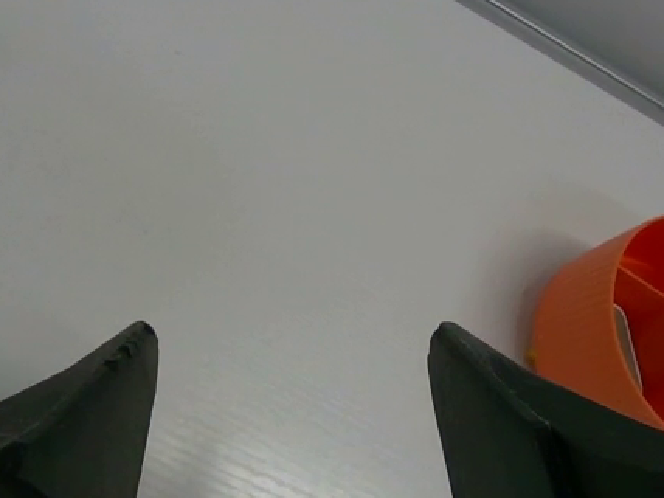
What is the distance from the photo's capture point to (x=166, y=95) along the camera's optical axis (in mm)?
400

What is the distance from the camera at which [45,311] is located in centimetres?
33.2

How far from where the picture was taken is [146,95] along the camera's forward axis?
0.395 meters

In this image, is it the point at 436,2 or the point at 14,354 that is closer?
the point at 14,354

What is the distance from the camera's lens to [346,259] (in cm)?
40.2

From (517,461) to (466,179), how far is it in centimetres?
37.9

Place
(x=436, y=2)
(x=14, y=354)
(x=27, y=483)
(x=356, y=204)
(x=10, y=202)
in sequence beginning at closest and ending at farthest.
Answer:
(x=27, y=483) < (x=14, y=354) < (x=10, y=202) < (x=356, y=204) < (x=436, y=2)

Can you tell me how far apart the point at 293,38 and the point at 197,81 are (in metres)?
0.085

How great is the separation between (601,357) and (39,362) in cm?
30.7

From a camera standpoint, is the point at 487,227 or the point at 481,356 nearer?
the point at 481,356

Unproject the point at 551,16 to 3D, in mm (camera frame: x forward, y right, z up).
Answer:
(568, 202, 215)

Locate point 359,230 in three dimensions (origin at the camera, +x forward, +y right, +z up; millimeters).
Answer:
(412, 18, 13)

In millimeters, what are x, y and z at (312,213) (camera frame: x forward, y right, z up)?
(405, -13, 24)

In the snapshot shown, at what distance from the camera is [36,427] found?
3.24 inches

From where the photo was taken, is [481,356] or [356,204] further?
[356,204]

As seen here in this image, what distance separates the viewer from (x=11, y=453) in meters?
0.072

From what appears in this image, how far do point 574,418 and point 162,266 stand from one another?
1.002 feet

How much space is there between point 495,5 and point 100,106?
0.361m

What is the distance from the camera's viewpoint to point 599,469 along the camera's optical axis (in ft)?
0.220

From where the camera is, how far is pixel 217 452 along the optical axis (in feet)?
1.104

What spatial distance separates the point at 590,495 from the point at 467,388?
0.048m

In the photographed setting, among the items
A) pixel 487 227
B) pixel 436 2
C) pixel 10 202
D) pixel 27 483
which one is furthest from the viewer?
pixel 436 2

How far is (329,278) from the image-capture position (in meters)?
0.393
